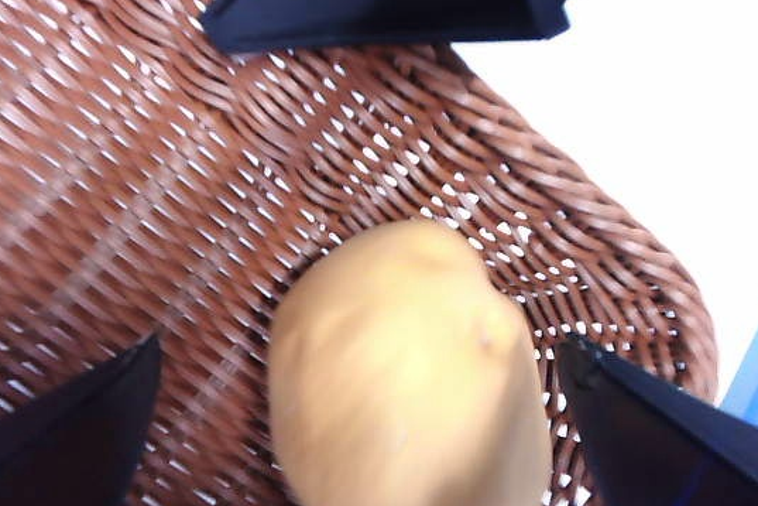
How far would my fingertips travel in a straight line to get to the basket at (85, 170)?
roughly 10.8 cm
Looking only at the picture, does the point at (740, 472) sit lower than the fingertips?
yes
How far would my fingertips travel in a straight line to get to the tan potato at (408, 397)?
roughly 1.8 cm
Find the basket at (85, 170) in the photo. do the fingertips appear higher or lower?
lower
